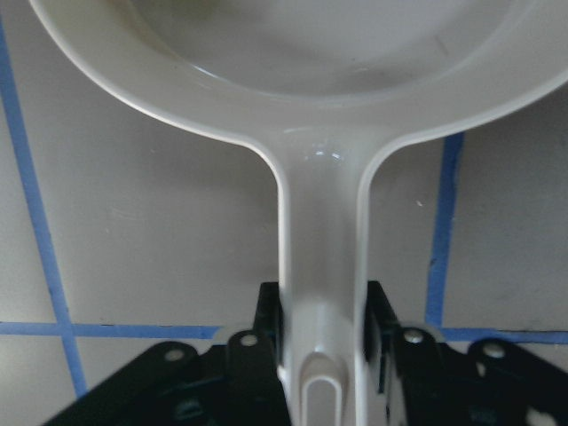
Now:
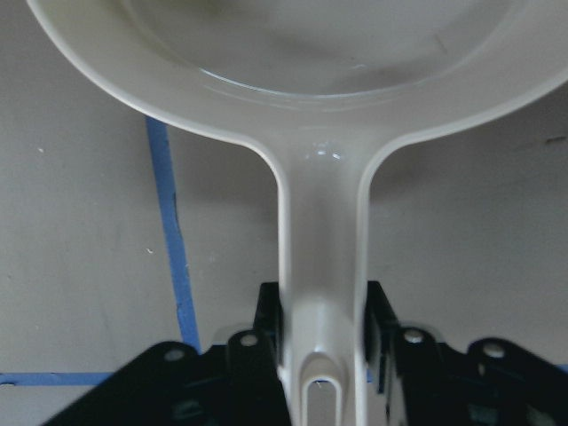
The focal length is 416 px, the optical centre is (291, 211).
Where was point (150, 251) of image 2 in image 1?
[419, 204]
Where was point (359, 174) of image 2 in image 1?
moved
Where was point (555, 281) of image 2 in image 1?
out of view
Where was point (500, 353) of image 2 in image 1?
on the gripper
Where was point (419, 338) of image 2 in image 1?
on the gripper
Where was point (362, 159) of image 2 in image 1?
moved
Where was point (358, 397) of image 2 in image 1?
moved
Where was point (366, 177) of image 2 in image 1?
moved
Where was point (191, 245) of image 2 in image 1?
[463, 198]
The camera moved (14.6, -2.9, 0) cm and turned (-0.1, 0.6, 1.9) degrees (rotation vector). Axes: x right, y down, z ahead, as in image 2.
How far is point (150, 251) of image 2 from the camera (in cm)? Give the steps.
Same point in image 1: (419, 204)
Lens distortion: small
Corrected for the turn = (419, 204) rotated by (0.1, -0.6, -1.9) degrees = (414, 199)
Disparity in x = 414 − 150 = 264 px
Pixels from centre = 414 − 291 = 123 px
Depth = (focal length × move right − pixels from centre × move ahead) / disparity = (416 × 14.6 − 123 × 0) / 264 = (6073.6 − 0) / 264 = 6073.6 / 264 = 23.0 cm
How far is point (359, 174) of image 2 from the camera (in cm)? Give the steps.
Same point in image 1: it moved, so can't triangulate
Depth ≈ 14.0 cm
